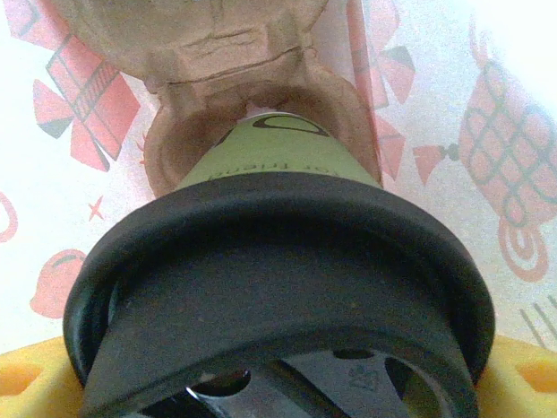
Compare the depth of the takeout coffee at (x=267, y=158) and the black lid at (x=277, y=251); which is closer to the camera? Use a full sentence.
Out of the takeout coffee at (x=267, y=158) and the black lid at (x=277, y=251), closest to the camera is the black lid.
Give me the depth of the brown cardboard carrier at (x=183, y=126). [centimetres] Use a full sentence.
The distance from the camera to the brown cardboard carrier at (x=183, y=126) comes out to 15.8 centimeters.
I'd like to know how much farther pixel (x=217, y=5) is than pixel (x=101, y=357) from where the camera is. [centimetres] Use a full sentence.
Behind pixel (x=101, y=357), at a greater camera distance, sits pixel (x=217, y=5), by 7.9 centimeters.
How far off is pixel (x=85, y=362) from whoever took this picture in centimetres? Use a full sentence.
Measured from the camera, pixel (x=85, y=362) is 7.5 centimeters away.
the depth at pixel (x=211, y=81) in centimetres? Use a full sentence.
The range from the camera to pixel (x=211, y=81) is 14.6 centimeters.
